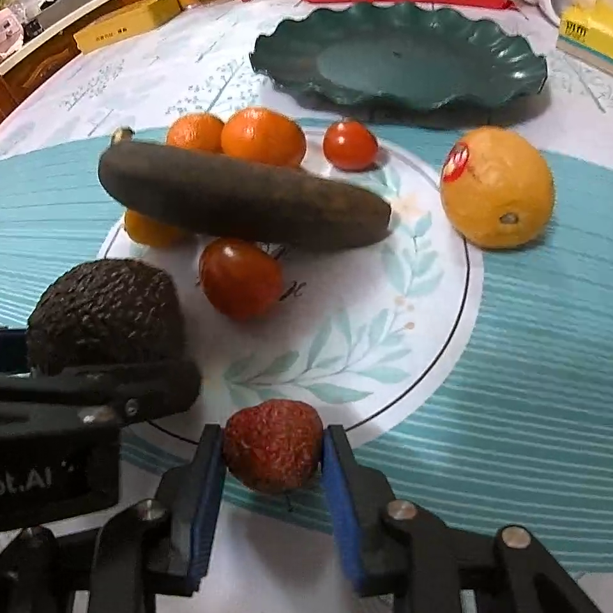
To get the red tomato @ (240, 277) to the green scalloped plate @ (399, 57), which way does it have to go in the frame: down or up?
up
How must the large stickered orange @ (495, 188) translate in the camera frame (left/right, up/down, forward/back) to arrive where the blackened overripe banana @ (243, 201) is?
9.9 centimetres left, 0.4 centimetres down, 2.2 centimetres forward
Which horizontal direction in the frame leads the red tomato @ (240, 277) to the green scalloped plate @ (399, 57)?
right
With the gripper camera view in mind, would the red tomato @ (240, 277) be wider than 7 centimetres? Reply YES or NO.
NO
